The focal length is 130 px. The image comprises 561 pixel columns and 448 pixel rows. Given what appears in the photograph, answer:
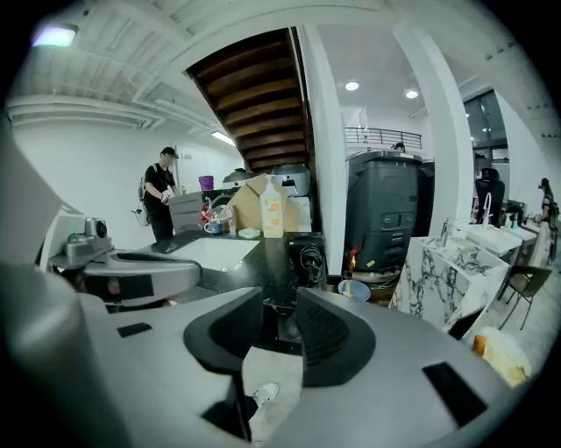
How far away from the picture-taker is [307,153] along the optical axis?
228.2 cm

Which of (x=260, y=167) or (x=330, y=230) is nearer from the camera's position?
(x=330, y=230)

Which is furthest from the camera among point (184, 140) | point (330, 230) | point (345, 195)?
point (184, 140)

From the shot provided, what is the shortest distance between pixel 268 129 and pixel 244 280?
7.279 ft

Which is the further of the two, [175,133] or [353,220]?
[175,133]

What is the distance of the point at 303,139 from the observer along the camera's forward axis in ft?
6.64

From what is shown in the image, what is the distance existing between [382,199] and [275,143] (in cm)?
201.8

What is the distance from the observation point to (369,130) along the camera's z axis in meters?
4.33

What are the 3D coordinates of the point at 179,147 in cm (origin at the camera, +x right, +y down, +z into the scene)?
(-217.3, -163.4, 220.3)

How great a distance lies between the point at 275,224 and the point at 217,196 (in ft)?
2.61

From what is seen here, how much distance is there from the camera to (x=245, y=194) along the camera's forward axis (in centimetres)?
70.6

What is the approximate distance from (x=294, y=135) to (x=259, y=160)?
93.4 centimetres

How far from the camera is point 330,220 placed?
3.107ft

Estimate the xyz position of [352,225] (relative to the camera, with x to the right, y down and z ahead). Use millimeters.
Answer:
(612, 19, 1030)

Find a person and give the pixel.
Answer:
[161, 204]

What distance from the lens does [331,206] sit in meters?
0.89

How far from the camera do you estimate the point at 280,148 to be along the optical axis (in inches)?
89.96

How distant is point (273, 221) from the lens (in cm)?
63.3
